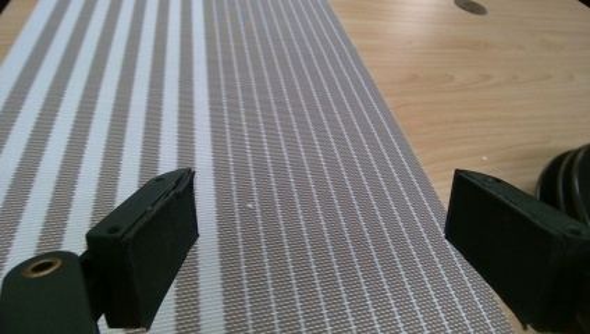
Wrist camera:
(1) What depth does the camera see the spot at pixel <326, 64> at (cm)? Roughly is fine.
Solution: 29
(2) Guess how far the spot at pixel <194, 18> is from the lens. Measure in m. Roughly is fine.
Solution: 0.30
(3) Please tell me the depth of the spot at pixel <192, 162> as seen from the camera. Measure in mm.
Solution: 199
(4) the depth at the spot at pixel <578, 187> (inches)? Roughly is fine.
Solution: 7
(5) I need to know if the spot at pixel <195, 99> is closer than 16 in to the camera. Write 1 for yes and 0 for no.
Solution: 1
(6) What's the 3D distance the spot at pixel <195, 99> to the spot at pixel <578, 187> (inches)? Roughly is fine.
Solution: 10
